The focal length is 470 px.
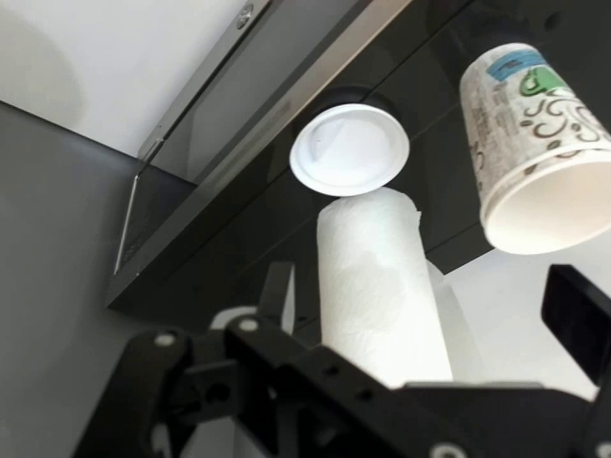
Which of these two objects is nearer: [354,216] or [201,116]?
[354,216]

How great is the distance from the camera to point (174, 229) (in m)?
0.485

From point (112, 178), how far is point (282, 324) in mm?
687

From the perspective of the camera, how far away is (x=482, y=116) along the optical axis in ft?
0.960

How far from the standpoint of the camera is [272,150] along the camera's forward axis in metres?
0.384

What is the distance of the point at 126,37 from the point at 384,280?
0.483 meters

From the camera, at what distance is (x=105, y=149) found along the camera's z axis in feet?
2.496

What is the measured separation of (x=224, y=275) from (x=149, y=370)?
1.450 ft

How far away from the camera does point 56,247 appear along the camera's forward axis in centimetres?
62.8

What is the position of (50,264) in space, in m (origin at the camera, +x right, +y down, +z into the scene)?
(-0.323, 0.046, 0.611)

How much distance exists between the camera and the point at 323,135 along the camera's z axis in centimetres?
36.3

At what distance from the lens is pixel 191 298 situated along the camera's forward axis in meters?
0.576

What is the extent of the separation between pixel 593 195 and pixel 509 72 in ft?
0.309

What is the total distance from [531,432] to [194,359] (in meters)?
0.073

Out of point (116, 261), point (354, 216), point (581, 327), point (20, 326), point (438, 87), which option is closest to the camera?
point (581, 327)

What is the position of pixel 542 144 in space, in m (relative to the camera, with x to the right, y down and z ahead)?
(0.128, -0.046, 0.246)

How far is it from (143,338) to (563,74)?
350mm

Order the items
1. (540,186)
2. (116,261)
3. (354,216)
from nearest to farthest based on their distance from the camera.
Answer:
(540,186) → (354,216) → (116,261)

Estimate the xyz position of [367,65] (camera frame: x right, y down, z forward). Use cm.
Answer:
(4.3, -11.4, 32.3)

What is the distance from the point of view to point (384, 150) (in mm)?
382

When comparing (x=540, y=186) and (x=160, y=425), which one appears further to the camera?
(x=540, y=186)

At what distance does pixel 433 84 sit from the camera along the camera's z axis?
1.106 feet

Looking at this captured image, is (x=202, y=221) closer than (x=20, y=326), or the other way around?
(x=202, y=221)
